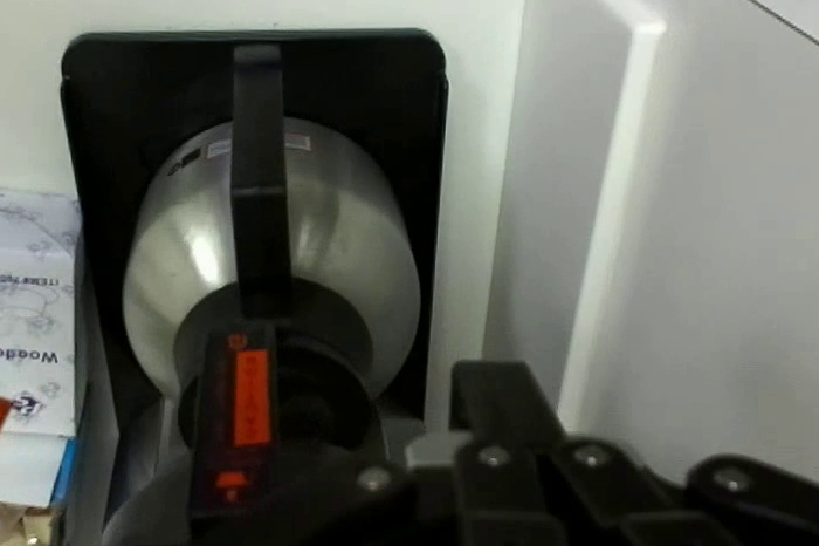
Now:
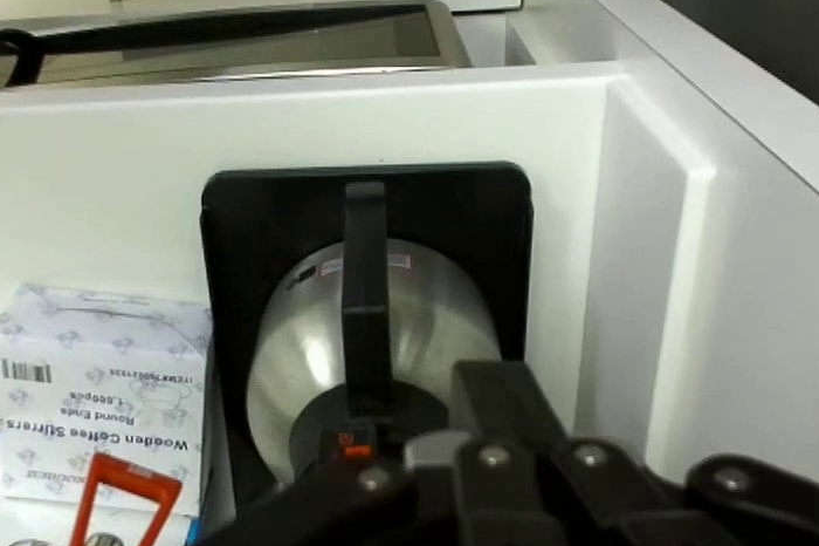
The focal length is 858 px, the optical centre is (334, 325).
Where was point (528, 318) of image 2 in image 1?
[440, 204]
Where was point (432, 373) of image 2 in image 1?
[338, 269]
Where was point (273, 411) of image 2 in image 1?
[154, 316]
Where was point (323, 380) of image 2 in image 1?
[211, 278]
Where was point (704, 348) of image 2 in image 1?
[640, 236]
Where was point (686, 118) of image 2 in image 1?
out of view
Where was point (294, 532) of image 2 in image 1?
on the gripper
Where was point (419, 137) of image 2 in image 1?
out of view
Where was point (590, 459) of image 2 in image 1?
on the gripper
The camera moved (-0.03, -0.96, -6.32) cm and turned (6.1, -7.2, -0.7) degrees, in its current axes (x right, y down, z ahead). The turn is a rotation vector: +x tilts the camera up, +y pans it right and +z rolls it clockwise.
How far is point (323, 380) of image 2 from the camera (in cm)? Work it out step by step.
Same point in image 1: (211, 278)
Lens distortion: small
With the camera's turn undone = (211, 278) rotated by (-6.1, 7.2, 0.7) degrees = (320, 369)
Shift in y = 369 - 380 = -11 px
Pixels from centre = 369 - 325 = 44 px
Depth = (focal length · move down - pixels from centre · move ahead) / shift = (858 · (-0.96) - 44 · (-6.32)) / (-11) = (-823.68 - (-278.08)) / (-11) = -545.6 / (-11) = 49.6 cm
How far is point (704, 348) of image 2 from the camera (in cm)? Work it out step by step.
Same point in image 1: (640, 236)
Lens distortion: small
With the camera's turn undone = (640, 236) rotated by (-6.1, 7.2, 0.7) degrees = (767, 330)
Shift in x = 767 - 704 = 63 px
Pixels from centre = 767 - 334 = 433 px
Depth = (focal length · move right - pixels from centre · move ahead) / shift = (858 · (-0.03) - 433 · (-6.32)) / 63 = (-25.74 - (-2736.56)) / 63 = 2710.82 / 63 = 43.0 cm
